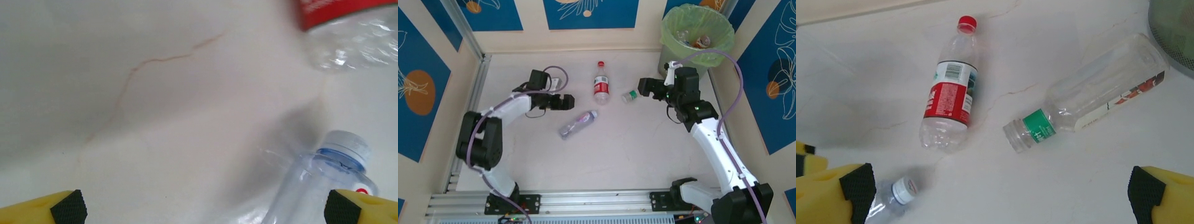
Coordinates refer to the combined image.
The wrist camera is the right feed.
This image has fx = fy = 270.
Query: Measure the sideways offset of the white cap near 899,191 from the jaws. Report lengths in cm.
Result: Left by 13.5 cm.
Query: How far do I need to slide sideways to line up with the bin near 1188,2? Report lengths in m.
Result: Right by 0.183 m.
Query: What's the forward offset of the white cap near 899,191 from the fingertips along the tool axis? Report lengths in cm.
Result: 18.1 cm.
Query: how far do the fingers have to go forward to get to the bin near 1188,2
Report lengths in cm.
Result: 19.7 cm.
